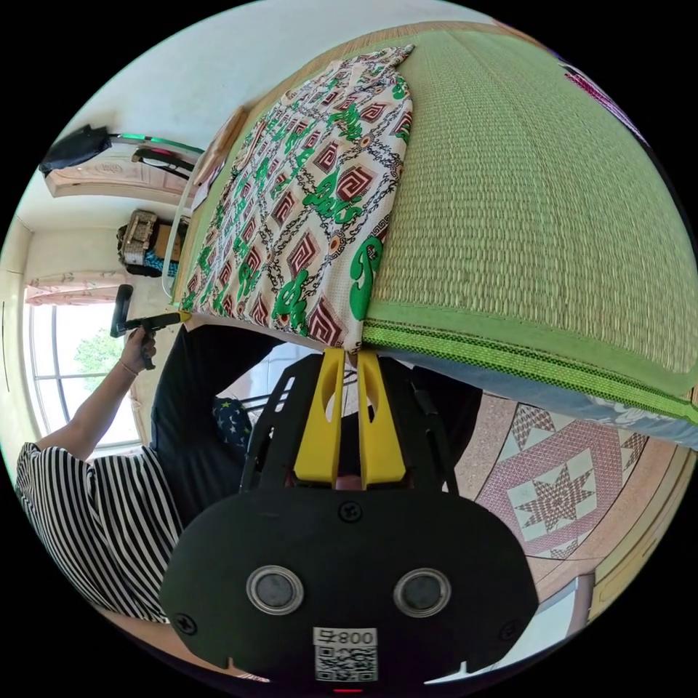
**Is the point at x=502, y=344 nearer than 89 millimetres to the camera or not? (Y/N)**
N.

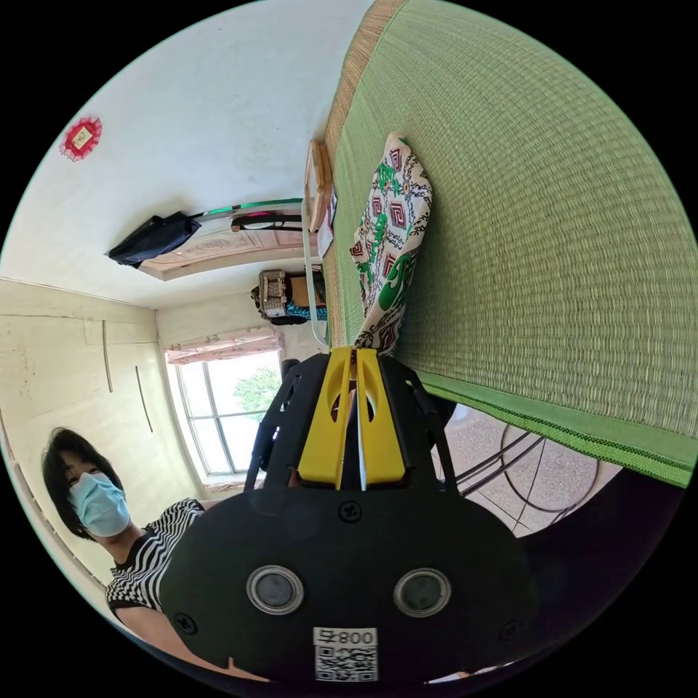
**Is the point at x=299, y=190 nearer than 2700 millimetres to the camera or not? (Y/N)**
Y.

